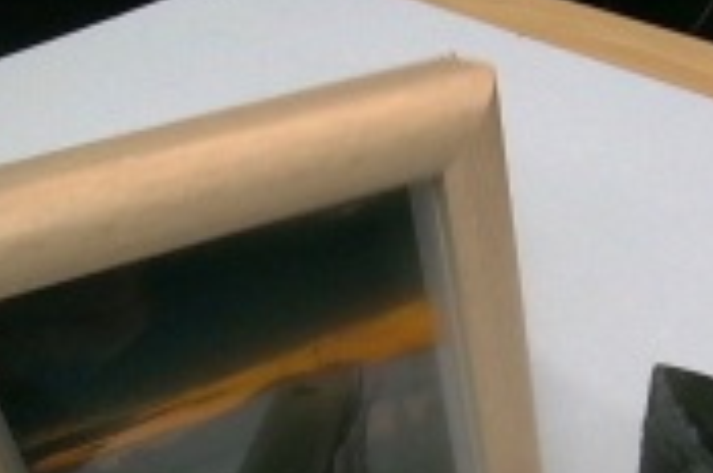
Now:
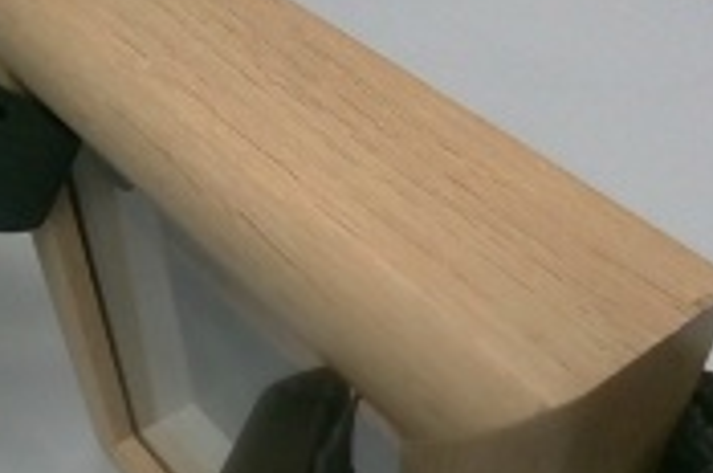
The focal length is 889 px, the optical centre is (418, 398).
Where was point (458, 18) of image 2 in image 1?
hidden
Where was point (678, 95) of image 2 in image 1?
[634, 189]
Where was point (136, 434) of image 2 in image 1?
out of view
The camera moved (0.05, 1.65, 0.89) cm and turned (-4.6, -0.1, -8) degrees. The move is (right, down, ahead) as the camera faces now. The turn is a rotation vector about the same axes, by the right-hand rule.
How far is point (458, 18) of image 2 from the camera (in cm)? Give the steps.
Match in image 1: hidden, so can't triangulate
Estimated depth ≈ 37.0 cm
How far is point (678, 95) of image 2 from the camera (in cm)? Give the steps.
Match in image 1: (634, 189)
Lens distortion: small
Corrected for the turn = (634, 189) rotated by (4.6, 0.1, 8) degrees = (673, 145)
Parallax in y = 145 − 95 = 50 px
Pixels from centre = 145 − 398 = -253 px
Depth = (focal length × move down − pixels from centre × move ahead) ÷ parallax = (889 × 1.65 − (-253) × 0.89) ÷ 50 = (1466.85 − (-225.17)) ÷ 50 = 1692.02 ÷ 50 = 33.8 cm
